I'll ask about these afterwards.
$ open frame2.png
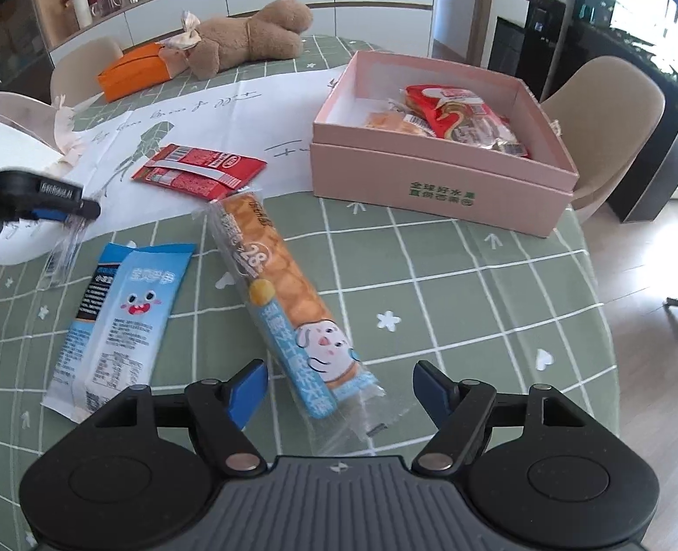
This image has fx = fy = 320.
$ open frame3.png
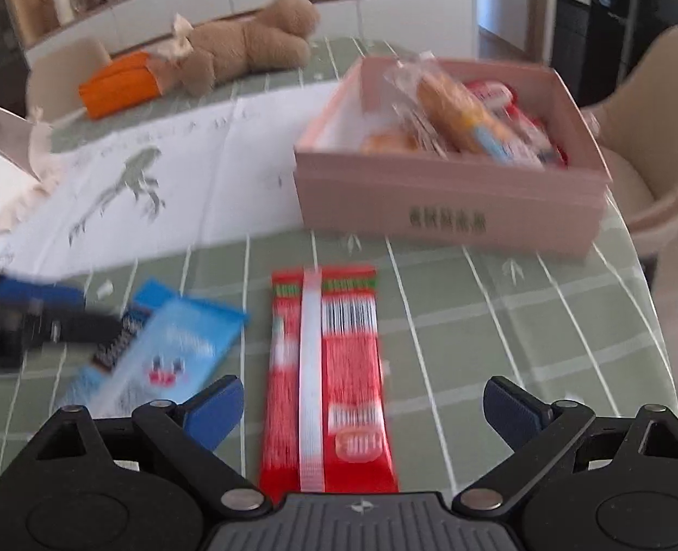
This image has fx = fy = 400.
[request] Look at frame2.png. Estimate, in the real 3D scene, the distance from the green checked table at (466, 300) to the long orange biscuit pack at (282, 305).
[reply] 11.8 cm
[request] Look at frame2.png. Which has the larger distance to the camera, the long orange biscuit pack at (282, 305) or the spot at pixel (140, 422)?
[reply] The long orange biscuit pack at (282, 305)
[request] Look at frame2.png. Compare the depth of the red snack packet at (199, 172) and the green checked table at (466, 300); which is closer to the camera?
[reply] The green checked table
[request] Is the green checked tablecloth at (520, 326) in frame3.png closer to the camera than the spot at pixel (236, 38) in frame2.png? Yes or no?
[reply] Yes
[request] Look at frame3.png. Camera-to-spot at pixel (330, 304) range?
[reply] 22.8 cm
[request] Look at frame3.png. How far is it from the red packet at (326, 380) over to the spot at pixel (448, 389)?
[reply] 6.2 cm
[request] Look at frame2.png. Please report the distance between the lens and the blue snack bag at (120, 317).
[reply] 17.9 cm
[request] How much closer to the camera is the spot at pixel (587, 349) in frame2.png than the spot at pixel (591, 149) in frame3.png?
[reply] 4.9 cm
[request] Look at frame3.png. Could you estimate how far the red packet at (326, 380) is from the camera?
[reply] 19.5 cm
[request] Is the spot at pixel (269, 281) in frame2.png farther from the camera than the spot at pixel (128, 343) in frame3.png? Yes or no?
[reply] No
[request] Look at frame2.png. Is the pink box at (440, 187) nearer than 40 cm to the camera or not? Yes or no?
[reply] Yes
